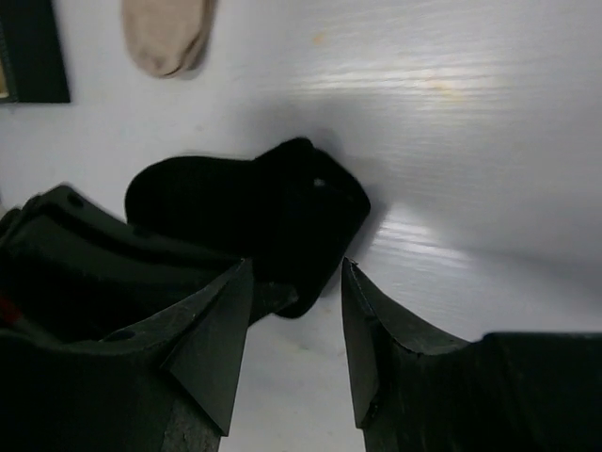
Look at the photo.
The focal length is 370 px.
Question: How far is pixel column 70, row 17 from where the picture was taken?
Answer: approx. 317 mm

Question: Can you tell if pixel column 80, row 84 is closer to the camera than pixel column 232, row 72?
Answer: no

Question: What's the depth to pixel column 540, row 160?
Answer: approx. 141 mm

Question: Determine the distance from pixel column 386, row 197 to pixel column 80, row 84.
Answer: approx. 312 mm

